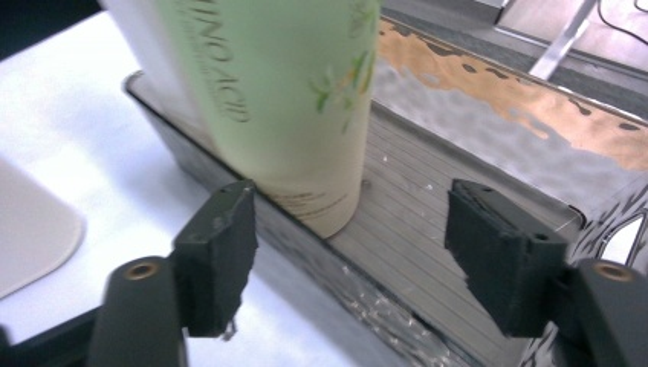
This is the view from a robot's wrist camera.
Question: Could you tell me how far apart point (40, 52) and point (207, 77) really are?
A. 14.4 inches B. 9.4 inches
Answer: A. 14.4 inches

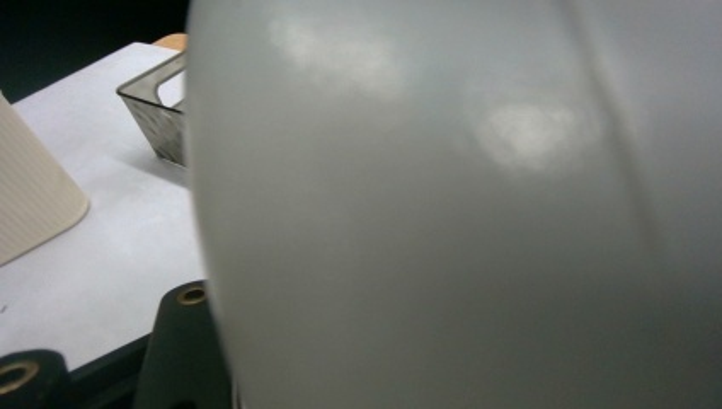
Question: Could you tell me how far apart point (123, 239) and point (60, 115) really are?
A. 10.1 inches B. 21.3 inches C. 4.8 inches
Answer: A. 10.1 inches

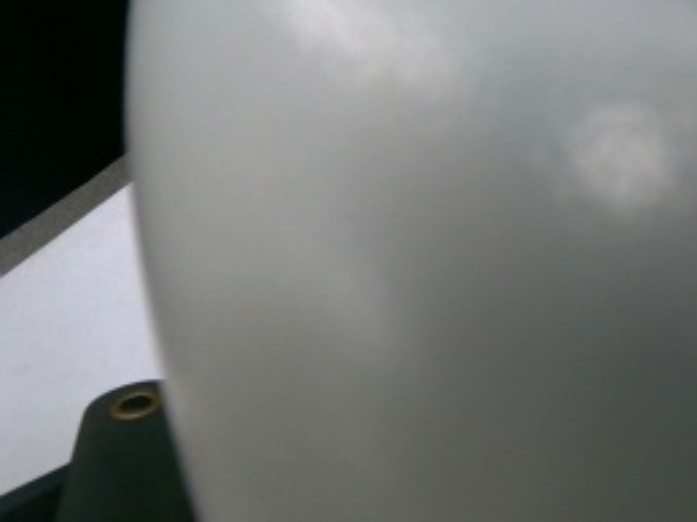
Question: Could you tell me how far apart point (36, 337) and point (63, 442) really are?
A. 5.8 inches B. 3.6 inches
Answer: B. 3.6 inches

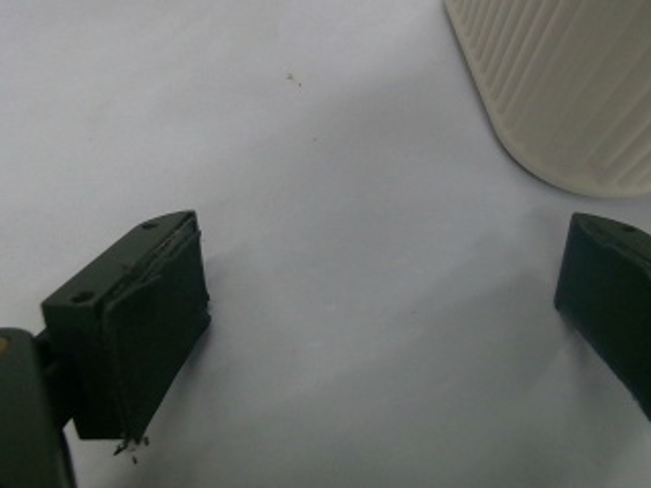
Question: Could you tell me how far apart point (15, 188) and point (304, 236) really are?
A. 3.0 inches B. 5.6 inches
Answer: A. 3.0 inches

